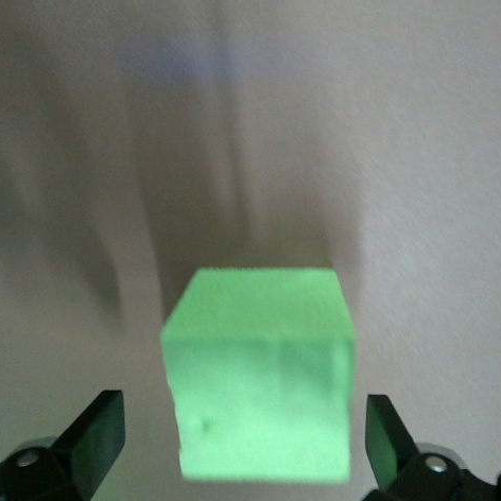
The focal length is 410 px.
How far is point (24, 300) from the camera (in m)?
0.19
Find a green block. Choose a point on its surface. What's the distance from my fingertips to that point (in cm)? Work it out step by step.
Where the fingertips would meet: at (246, 414), depth ≈ 16.4 cm
Green block: at (258, 340), depth ≈ 12.7 cm
Forward = object depth - fingertip depth = 12.7 - 16.4 = -3.7 cm
Right of the fingertips ≈ 0.6 cm
Down from the fingertips ≈ -3.7 cm
Distance = sqrt(forward^2 + right^2 + down^2) = sqrt((-3.7)^2 + 0.6^2 + (-3.7)^2) = 5.3 cm
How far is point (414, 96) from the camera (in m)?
0.15
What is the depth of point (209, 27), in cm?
14.9
